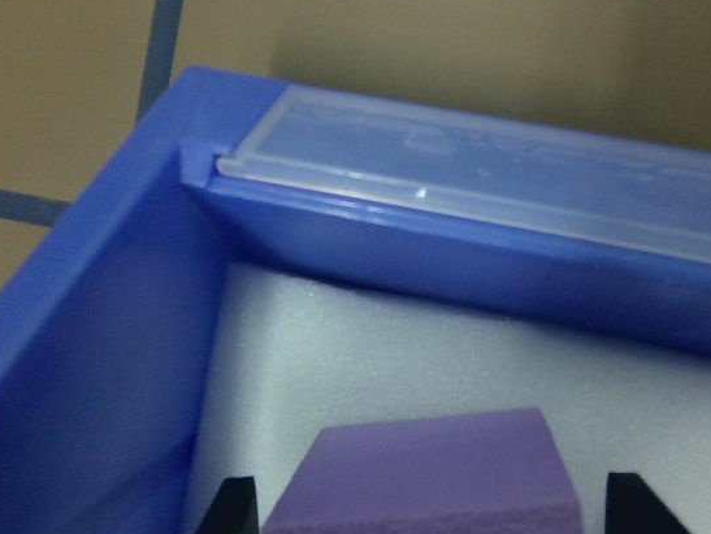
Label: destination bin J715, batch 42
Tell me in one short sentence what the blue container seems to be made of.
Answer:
It seems to be made of plastic.
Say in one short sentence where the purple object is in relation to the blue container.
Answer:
The purple object is inside the blue container.
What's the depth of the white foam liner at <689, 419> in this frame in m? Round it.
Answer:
0.17 metres
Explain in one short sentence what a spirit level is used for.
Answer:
A spirit level is used to check whether a surface is perfectly horizontal or vertical.
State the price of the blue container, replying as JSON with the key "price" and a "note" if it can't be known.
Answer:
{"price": null, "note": "can't tell from the photo"}
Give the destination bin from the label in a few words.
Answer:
Bin J715
